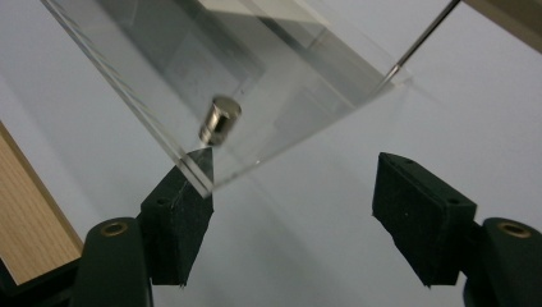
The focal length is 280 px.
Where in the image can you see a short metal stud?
(219, 120)

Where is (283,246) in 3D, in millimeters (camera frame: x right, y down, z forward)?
(6, 45, 136)

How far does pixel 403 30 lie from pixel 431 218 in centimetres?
27.9

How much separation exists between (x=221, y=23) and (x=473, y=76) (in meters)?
0.250

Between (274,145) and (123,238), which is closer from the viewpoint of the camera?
(123,238)

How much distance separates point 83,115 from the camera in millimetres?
148

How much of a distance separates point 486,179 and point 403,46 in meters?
0.144

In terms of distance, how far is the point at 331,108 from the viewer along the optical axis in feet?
0.649

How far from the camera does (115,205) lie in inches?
5.06

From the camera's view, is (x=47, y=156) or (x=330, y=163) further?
(x=330, y=163)

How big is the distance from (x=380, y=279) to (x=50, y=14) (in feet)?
0.840

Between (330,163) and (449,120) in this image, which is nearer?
(330,163)

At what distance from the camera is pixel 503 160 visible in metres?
0.217

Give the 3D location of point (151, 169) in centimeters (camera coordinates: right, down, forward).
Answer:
(-6.0, 0.8, 14.1)

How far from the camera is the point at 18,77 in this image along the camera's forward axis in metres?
0.151

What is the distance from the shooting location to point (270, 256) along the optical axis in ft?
0.433

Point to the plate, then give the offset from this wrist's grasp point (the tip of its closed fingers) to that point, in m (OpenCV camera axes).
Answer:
(288, 77), offset (0.004, -0.065, 0.092)

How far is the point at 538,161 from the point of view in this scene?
0.751ft

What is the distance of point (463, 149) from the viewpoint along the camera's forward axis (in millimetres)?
211
